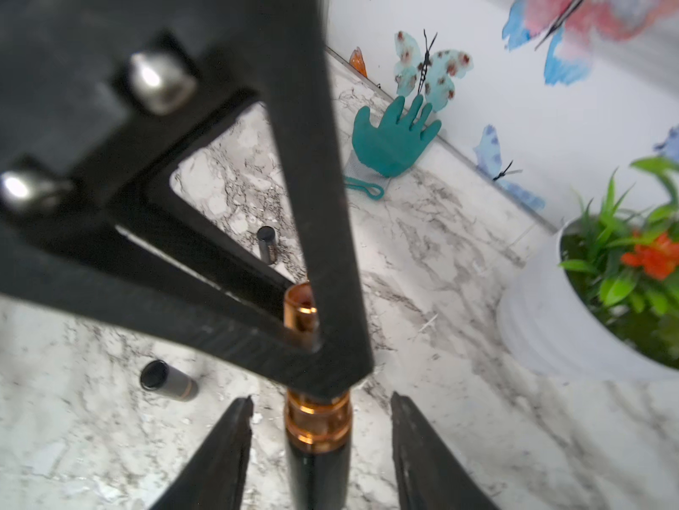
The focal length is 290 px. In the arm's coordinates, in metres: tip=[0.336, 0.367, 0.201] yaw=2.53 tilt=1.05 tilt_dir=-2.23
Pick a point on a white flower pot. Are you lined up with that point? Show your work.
White flower pot: at (559, 341)
Going straight down, the gripper lands at: (296, 440)
Offset right in the image ~ 0.210 m
Offset up in the image ~ 0.065 m
Image right, in the arm's axes = (cos(yaw), sin(yaw)) = (cos(2.53), sin(2.53)) = (-0.819, 0.574)
Image up, in the arm's axes = (-sin(yaw), cos(yaw)) = (-0.574, -0.819)
Move = offset right * image right + offset up * image up = 0.210 * (-0.819, 0.574) + 0.065 * (-0.574, -0.819) = (-0.209, 0.067) m
New position = tip + move = (0.336, 0.367) + (-0.209, 0.067) = (0.127, 0.434) m
Distance to move = sqrt((-0.209)**2 + 0.067**2) = 0.219 m
Lined up (within 0.02 m)? 0.219 >= 0.02, so no
